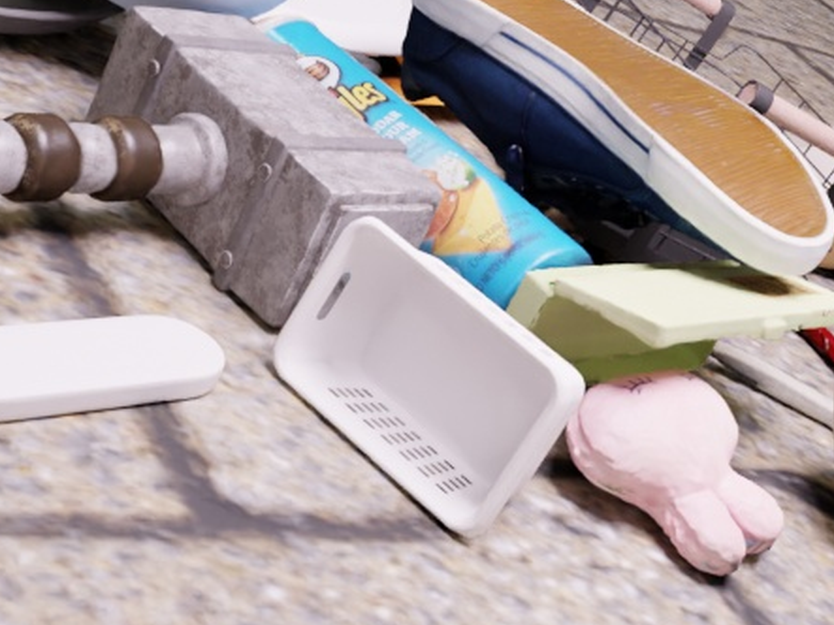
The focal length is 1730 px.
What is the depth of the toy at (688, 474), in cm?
78.9
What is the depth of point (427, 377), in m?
0.709
